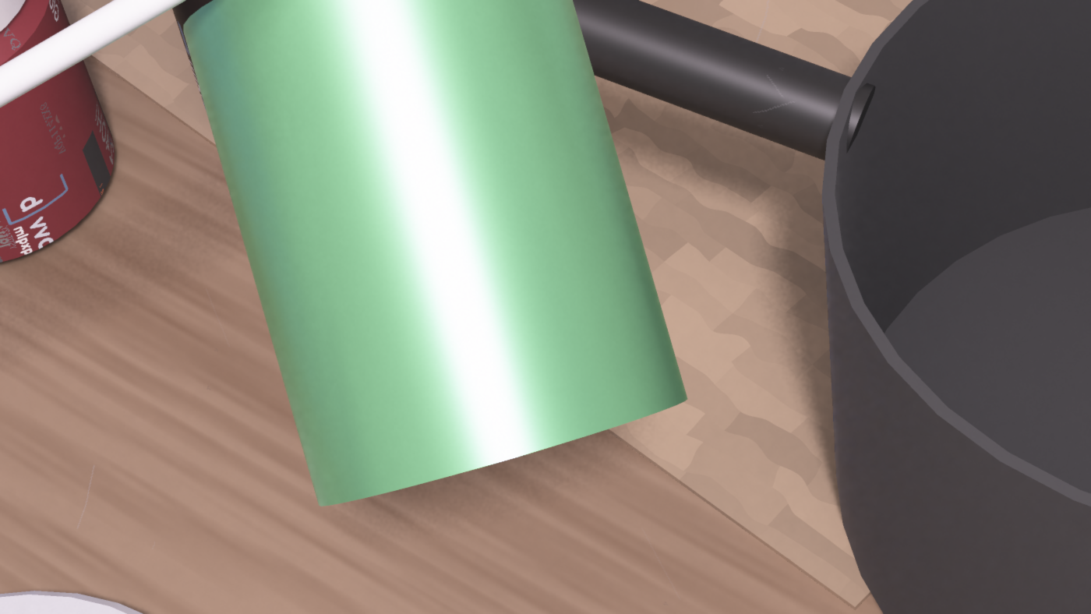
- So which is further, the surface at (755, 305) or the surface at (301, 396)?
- the surface at (755, 305)
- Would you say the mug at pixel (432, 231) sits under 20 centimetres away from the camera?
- no
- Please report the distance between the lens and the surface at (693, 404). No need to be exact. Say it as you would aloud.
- sixty-one centimetres
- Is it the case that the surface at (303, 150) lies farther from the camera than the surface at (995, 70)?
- no
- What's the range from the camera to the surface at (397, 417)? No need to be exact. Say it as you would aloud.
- thirty-seven centimetres
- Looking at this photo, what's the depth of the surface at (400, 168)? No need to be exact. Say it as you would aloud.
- thirty-seven centimetres
